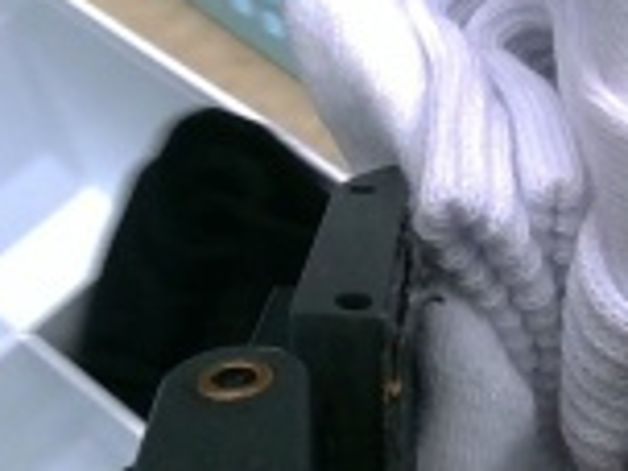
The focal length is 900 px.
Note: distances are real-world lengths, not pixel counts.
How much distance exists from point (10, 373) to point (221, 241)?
1.90 inches

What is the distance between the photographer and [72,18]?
23.1 centimetres

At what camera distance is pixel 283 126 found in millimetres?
308

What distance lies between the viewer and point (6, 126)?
0.28 metres

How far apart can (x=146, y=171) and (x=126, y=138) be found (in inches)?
2.67

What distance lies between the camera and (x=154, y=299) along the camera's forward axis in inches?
7.46

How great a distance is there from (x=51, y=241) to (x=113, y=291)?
0.297 ft

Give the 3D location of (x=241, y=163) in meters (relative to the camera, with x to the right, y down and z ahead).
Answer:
(-0.014, -0.015, 0.196)

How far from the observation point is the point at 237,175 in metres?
0.20

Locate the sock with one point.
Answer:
[535, 117]

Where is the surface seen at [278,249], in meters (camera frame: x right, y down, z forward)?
(-0.006, 0.003, 0.185)

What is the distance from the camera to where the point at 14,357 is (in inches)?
7.47

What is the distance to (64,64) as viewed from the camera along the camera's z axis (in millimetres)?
251

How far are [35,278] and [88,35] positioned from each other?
7.9cm

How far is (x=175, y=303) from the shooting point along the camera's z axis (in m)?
0.19
